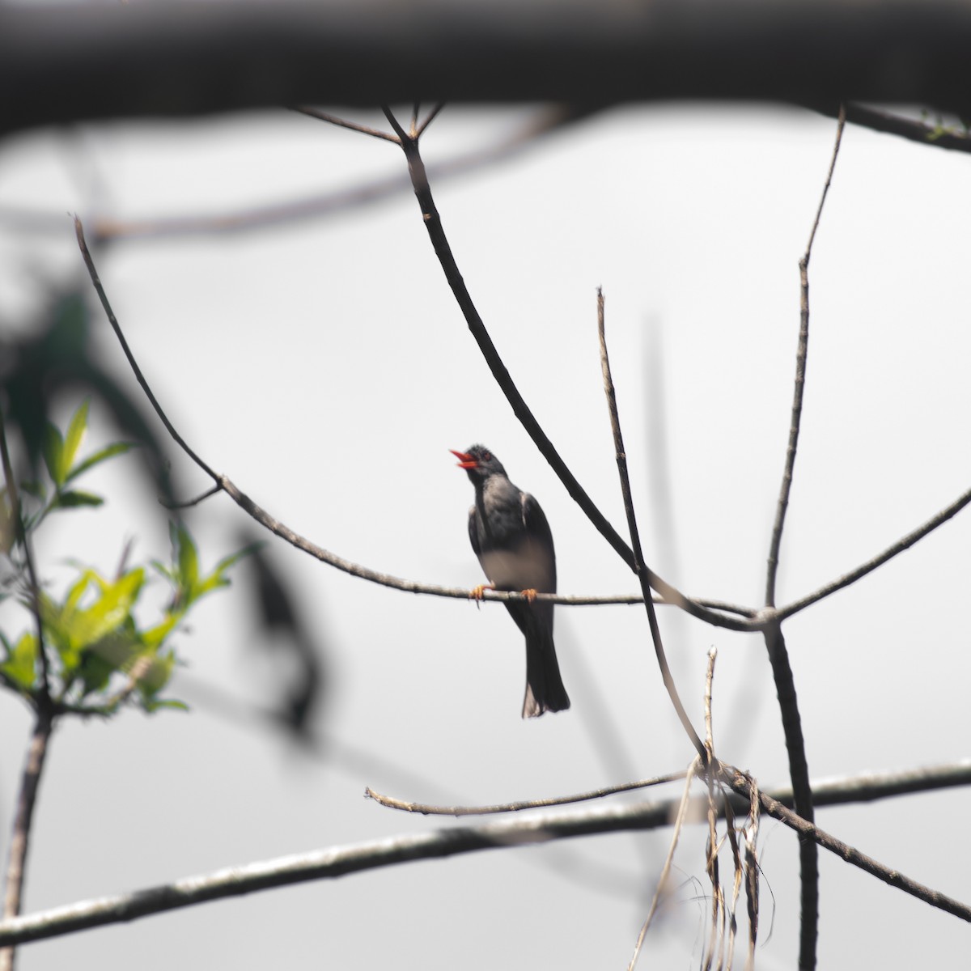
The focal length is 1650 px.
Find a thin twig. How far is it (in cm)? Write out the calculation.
Location: (298, 538)
Edges: (79, 247), (739, 621)
Span in the image = sqrt((739 - 79)**2 + (621 - 247)**2) = 759 px
Physical span ~ 70.2 cm
Distance from the camera = focal length * physical span / span in the image = 1650 * 70.2 / 759 = 152.6 cm
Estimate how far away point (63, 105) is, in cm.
97.4
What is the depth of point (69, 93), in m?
0.972
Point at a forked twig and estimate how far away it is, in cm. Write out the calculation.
Location: (511, 389)
Edges: (383, 110), (722, 626)
Span in the image = sqrt((722 - 383)**2 + (626 - 110)**2) = 617 px
Physical span ~ 50.7 cm
Distance from the camera = focal length * physical span / span in the image = 1650 * 50.7 / 617 = 135.6 cm
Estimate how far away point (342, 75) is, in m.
0.981
